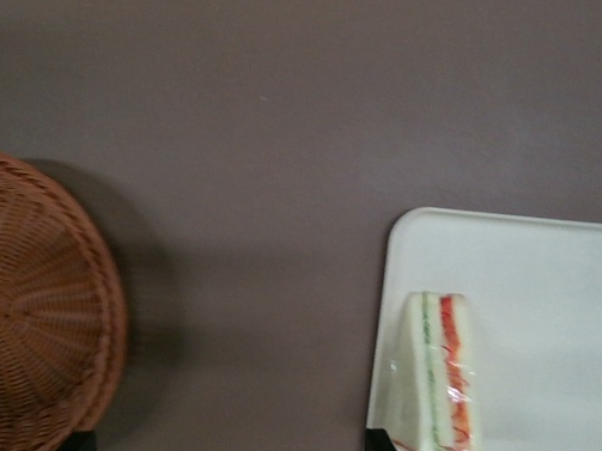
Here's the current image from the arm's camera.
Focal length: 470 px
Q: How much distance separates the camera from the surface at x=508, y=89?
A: ~413 mm
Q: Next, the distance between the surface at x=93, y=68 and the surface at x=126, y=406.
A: ~320 mm
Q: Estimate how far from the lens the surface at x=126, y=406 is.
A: ~441 mm
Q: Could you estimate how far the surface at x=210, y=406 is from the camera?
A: ~439 mm
